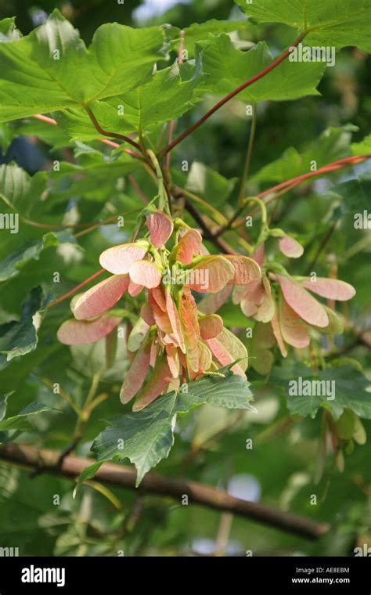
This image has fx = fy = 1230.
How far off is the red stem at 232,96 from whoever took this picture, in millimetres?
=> 575 mm
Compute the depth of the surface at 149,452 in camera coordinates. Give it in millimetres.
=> 496 mm
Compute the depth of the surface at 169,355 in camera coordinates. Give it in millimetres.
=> 513 mm
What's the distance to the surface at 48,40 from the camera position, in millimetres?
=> 511 mm
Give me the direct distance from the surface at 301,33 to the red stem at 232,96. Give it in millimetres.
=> 44 mm
